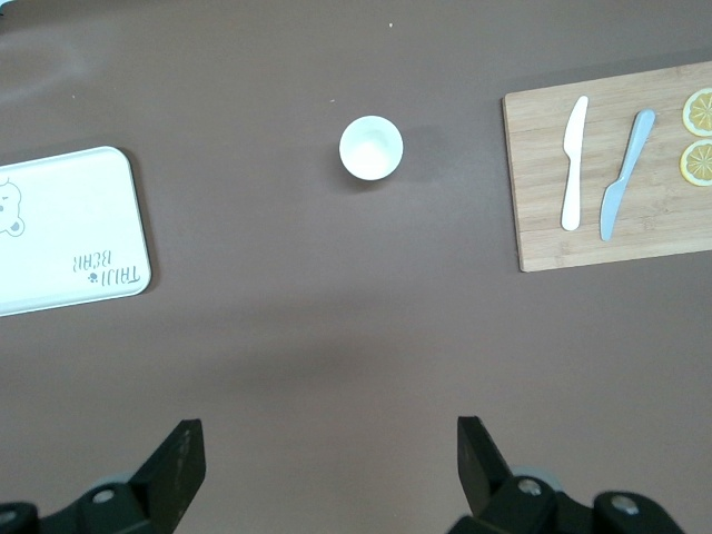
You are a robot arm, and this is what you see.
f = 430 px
[request] Tell me the distance between the camera and the spot at pixel <388, 178>. (Unit: centimetres)
[reply] 60.0 centimetres
[request] Tell me the distance between the camera and the spot at pixel <404, 431>. (Unit: centimetres)
[reply] 62.5 centimetres
[request] How far is it from the spot at pixel <388, 178> over to the spot at pixel <404, 431>? (Unit: centimetres)
[reply] 36.4 centimetres
[request] From this vantage point, how far off is the spot at pixel <319, 437>? (Unit: centimetres)
[reply] 63.7 centimetres
[request] Say how far the spot at pixel <500, 408> is from the spot at pixel <181, 416>. (Unit: centimetres)
[reply] 47.4 centimetres
[request] How far back from the lens is the spot at pixel <181, 416>? (Unit: centimetres)
[reply] 65.3 centimetres
